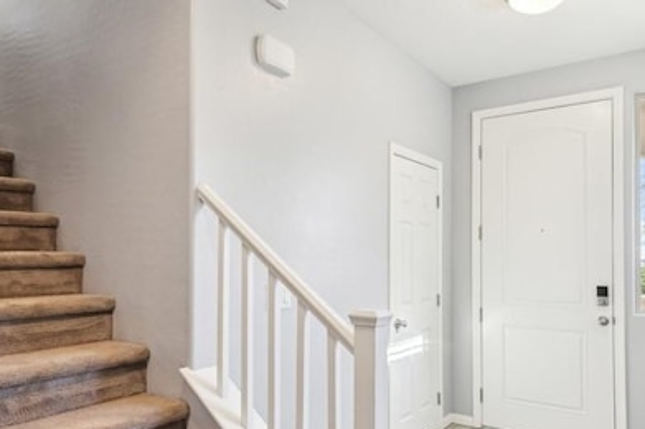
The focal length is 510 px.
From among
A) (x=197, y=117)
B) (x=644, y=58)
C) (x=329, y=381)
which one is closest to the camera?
(x=329, y=381)

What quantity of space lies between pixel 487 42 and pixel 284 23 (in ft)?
4.85

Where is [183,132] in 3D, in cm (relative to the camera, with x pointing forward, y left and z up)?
(211, 55, 32)

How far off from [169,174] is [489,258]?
2607 mm

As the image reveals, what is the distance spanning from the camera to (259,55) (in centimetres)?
239

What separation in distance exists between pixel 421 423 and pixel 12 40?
3.46 meters

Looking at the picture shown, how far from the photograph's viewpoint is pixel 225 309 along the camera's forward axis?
1987 millimetres

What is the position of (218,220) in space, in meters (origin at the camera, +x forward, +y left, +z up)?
(2.02, 0.40, -0.03)

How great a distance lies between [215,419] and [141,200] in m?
0.98

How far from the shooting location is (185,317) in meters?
2.02

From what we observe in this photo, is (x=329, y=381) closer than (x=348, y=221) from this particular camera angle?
Yes

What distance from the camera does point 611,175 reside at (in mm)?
3387

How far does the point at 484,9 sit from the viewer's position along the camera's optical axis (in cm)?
295

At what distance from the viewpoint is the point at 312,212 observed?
106 inches

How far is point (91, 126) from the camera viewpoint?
8.12 ft

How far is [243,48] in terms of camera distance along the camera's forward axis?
7.70 ft

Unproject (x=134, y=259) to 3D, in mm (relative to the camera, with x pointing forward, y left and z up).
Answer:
(2234, 812, -204)

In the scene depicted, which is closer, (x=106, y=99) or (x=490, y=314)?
(x=106, y=99)

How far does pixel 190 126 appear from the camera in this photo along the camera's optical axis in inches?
82.4

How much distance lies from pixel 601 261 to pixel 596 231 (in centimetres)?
21

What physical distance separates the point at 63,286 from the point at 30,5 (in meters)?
1.54

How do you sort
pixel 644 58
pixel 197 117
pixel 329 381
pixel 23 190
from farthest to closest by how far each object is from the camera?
1. pixel 644 58
2. pixel 23 190
3. pixel 197 117
4. pixel 329 381

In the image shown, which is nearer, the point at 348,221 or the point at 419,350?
the point at 348,221
